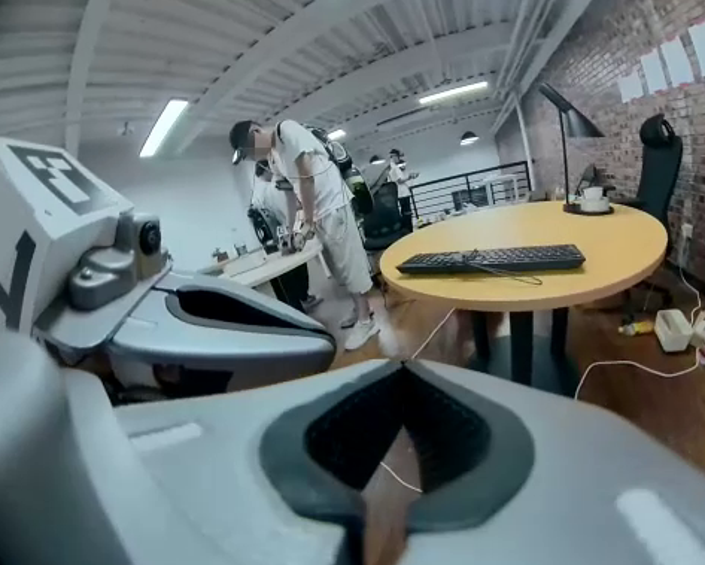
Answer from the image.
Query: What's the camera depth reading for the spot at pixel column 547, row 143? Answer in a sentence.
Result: The z-distance from the camera to the spot at pixel column 547, row 143 is 2.46 m.
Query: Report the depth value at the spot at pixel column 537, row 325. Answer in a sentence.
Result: Relative to the camera, the spot at pixel column 537, row 325 sits at a depth of 1.09 m.
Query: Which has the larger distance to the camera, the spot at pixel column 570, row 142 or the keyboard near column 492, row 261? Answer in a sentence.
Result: Of the spot at pixel column 570, row 142 and the keyboard near column 492, row 261, the more remote from the camera is the spot at pixel column 570, row 142.
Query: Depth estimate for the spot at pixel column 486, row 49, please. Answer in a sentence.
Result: In camera coordinates, the spot at pixel column 486, row 49 has a depth of 1.69 m.
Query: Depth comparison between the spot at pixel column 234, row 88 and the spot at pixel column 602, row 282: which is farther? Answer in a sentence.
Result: Measured from the camera, the farther of the spot at pixel column 234, row 88 and the spot at pixel column 602, row 282 is the spot at pixel column 234, row 88.
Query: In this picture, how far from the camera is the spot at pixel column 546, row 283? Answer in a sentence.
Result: In this image, the depth of the spot at pixel column 546, row 283 is roughly 0.32 m.
